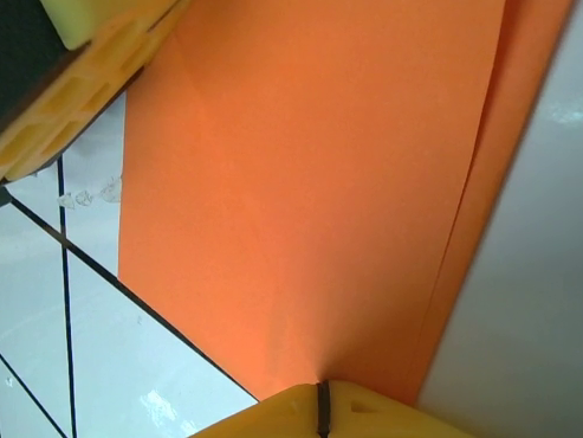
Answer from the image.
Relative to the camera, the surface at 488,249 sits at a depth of 6.7 cm.
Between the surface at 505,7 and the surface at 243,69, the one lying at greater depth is the surface at 243,69.
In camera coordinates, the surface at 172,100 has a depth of 11.0 cm.
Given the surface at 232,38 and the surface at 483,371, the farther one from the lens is the surface at 232,38.
